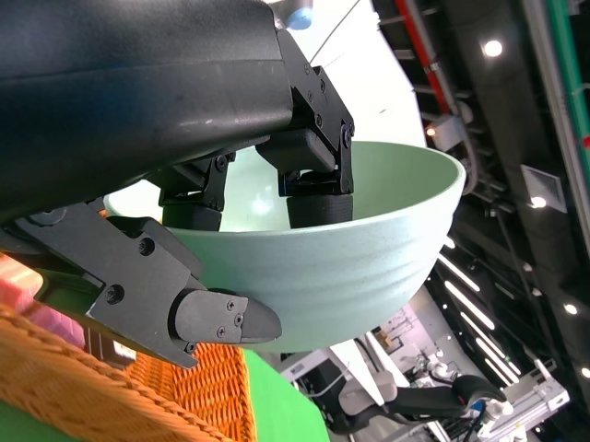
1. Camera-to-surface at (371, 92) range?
The z-distance from the camera to the surface at (371, 92) is 1.83 meters.
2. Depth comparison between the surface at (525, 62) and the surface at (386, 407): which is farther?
Depth comparison of the surface at (525, 62) and the surface at (386, 407): the farther is the surface at (525, 62).
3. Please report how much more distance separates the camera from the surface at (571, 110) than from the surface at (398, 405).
How much farther the surface at (571, 110) is than the surface at (398, 405) from the camera: 1.08 meters.
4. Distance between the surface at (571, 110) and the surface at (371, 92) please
Going straight from the surface at (571, 110) to the surface at (371, 92) covers 2.03 meters.
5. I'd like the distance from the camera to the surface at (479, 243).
The camera is separated from the surface at (479, 243) by 5.57 meters.
